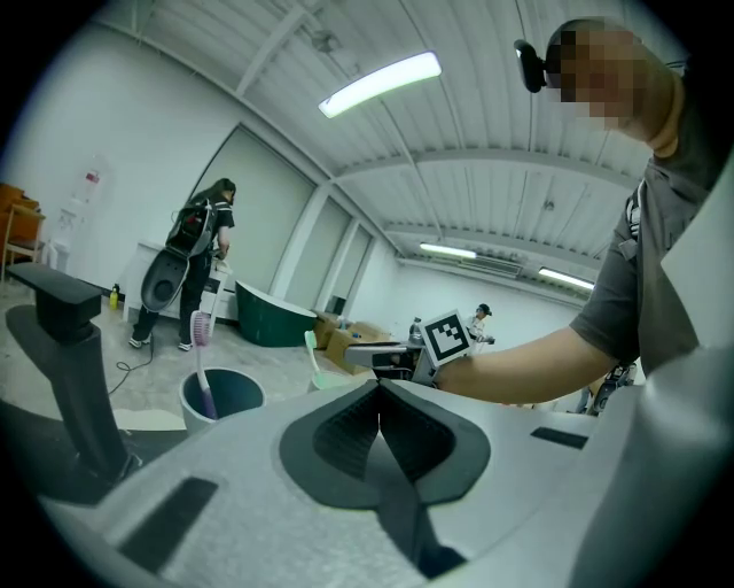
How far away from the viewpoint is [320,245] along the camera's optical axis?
3.108 m

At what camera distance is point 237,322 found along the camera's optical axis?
207.7 centimetres

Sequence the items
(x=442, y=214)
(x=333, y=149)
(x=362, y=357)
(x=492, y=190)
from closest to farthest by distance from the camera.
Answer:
(x=362, y=357) → (x=492, y=190) → (x=333, y=149) → (x=442, y=214)

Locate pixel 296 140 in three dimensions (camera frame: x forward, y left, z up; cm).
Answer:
(181.9, 106.1, 211.6)

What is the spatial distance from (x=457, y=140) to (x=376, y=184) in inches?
60.65

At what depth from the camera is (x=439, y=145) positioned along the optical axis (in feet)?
5.015

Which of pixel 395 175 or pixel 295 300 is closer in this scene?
pixel 395 175

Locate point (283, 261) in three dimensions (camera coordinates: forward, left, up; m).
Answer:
(2.561, 1.424, 0.515)

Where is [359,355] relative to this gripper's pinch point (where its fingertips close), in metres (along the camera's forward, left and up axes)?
(0.154, 0.029, -0.044)

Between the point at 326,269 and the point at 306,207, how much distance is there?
48.34 inches

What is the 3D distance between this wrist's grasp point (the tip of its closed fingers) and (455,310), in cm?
17.0

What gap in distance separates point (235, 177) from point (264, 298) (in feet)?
5.513

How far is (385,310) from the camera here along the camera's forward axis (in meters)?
4.981

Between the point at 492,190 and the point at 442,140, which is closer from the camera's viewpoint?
the point at 442,140

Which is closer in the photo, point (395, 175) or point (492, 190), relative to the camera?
point (492, 190)

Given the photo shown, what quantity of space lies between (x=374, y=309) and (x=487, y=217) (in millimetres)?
3445

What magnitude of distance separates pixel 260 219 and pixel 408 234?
2.846 m

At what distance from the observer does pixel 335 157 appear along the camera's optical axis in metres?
2.279

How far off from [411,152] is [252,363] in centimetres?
299.3

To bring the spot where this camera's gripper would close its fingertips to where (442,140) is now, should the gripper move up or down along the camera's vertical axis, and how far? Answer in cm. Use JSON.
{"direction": "up", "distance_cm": 172.8}

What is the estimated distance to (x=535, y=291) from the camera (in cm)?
302.3

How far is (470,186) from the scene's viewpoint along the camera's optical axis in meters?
1.929

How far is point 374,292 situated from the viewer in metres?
4.572

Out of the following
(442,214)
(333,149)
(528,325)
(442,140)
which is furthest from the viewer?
(528,325)

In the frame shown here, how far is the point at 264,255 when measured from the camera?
92.72 inches

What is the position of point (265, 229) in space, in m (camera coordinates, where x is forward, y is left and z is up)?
(2.247, 1.598, 0.957)

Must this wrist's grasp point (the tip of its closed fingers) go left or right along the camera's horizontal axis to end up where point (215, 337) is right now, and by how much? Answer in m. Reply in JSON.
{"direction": "left", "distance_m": 1.795}
